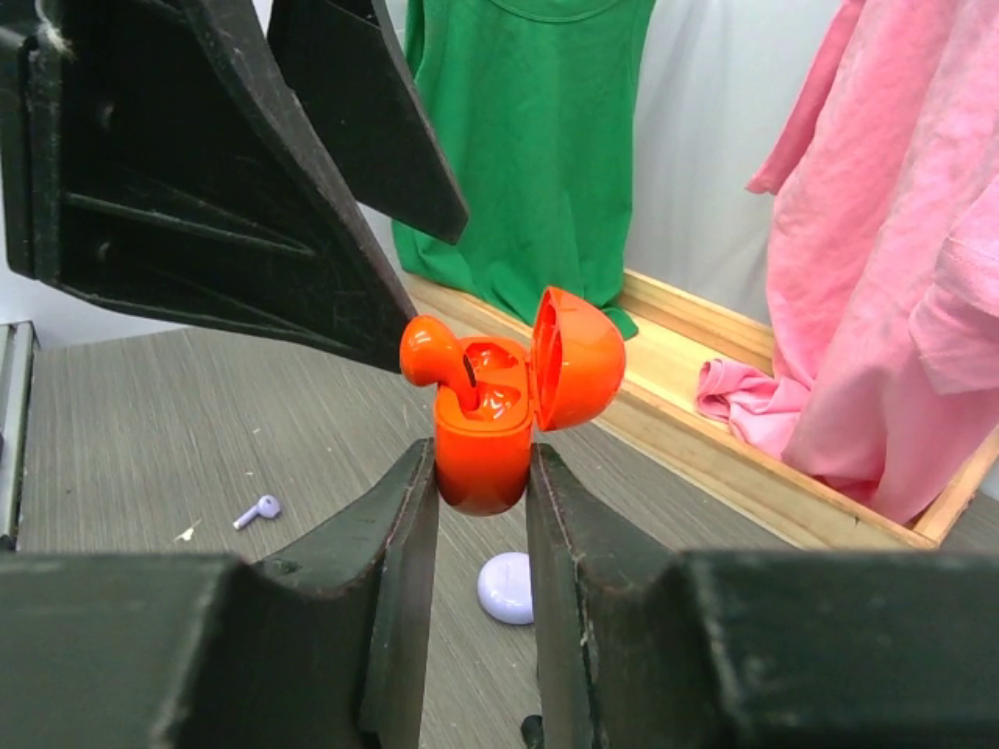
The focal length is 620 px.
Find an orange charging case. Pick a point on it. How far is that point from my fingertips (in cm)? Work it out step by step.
Where the fingertips would meet: pixel (482, 455), depth ~ 14.9 cm
Orange charging case: pixel (559, 386), depth ~ 11.4 cm
Forward = object depth - fingertip depth = 11.4 - 14.9 = -3.5 cm
Right of the fingertips ~ 1.5 cm
Down from the fingertips ~ -1.7 cm
Total distance = sqrt(forward**2 + right**2 + down**2) = sqrt((-3.5)**2 + 1.5**2 + (-1.7)**2) = 4.2 cm
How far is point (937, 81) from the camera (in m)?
0.384
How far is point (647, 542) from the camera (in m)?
0.086
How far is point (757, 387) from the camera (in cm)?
58.5
